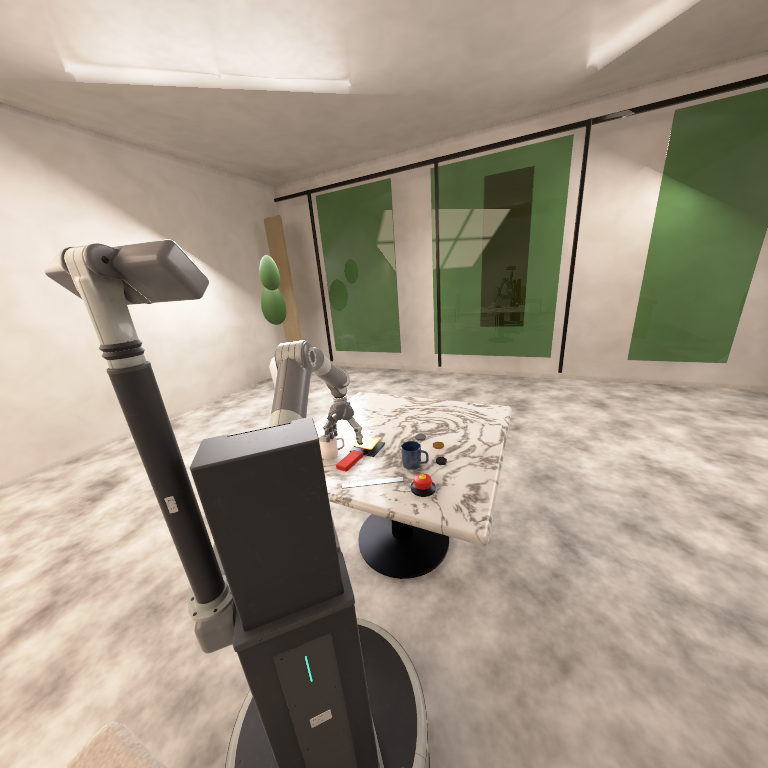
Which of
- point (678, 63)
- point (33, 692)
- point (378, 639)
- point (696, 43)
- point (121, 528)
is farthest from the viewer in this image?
point (678, 63)

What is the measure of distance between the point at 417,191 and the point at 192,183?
304.8 cm

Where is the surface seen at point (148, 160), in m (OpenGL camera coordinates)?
(-2.781, 2.640, -3.568)

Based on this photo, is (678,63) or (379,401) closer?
(379,401)

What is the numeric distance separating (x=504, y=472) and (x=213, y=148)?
489.0 centimetres

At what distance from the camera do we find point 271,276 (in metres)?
3.990

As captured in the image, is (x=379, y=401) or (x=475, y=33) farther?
(x=475, y=33)

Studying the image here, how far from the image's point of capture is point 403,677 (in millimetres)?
1009

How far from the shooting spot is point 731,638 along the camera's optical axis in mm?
1258

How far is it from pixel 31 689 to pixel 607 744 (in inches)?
88.80

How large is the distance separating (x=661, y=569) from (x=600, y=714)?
33.36 inches

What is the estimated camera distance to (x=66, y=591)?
170.4cm

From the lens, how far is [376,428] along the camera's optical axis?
68.13 inches

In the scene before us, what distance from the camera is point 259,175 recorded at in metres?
4.700

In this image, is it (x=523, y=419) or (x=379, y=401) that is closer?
(x=379, y=401)

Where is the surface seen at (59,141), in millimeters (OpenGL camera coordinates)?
(-3121, 2332, -2905)

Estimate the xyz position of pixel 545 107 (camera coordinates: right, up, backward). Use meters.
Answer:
(1.808, 3.096, -3.382)

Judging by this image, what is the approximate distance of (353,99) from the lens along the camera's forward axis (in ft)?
9.661

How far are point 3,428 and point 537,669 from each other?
14.376 ft

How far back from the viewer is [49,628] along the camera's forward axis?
1515 millimetres

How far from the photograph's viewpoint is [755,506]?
1895mm

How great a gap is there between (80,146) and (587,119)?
513.1 cm

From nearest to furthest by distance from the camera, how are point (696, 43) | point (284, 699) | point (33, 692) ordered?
point (284, 699)
point (33, 692)
point (696, 43)
